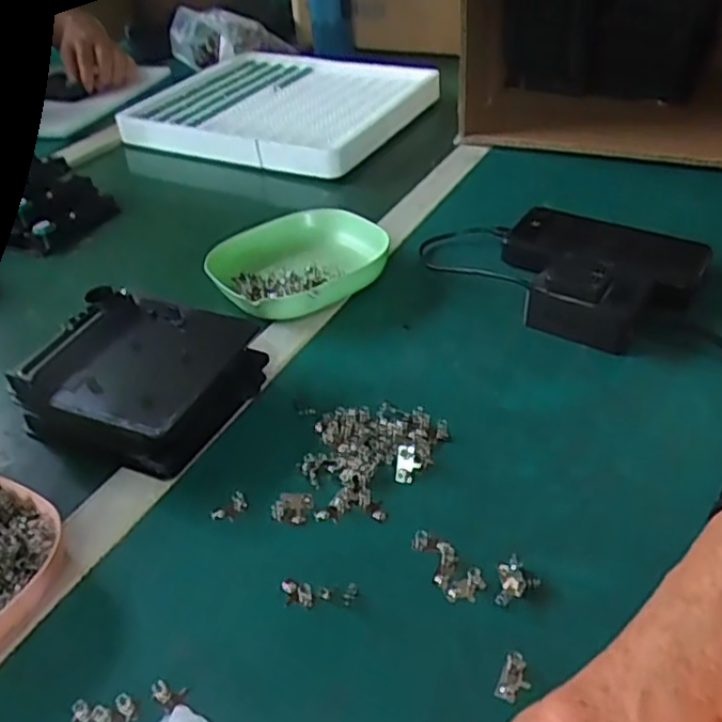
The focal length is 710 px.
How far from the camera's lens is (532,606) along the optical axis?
354mm

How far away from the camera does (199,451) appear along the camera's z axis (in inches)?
17.24

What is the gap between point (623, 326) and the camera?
1.655 ft

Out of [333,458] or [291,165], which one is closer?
[333,458]

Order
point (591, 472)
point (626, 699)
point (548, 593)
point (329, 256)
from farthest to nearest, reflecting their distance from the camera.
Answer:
point (329, 256)
point (591, 472)
point (548, 593)
point (626, 699)

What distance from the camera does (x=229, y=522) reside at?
15.87 inches

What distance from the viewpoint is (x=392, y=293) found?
57.5cm

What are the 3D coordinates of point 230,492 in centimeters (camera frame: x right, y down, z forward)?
(-7.7, 7.8, 41.7)

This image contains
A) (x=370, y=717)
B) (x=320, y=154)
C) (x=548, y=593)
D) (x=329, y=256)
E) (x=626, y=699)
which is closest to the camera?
(x=626, y=699)

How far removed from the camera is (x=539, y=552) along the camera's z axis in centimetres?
37.6

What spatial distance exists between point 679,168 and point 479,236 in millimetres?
254

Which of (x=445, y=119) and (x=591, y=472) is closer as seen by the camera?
(x=591, y=472)

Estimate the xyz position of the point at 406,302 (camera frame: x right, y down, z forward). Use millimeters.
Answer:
(36, -46, 564)

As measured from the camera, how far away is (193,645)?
0.346 metres

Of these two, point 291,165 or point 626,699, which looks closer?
point 626,699

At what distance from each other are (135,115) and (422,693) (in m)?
0.719

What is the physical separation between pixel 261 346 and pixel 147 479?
5.65 inches

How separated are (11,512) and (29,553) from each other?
0.113ft

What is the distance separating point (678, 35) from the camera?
768 millimetres

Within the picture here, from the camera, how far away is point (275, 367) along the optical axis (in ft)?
1.680

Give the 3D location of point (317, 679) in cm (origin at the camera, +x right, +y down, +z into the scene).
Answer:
(-2.0, 14.9, 33.1)

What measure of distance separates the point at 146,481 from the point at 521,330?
287mm

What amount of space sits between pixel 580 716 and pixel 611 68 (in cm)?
80.3
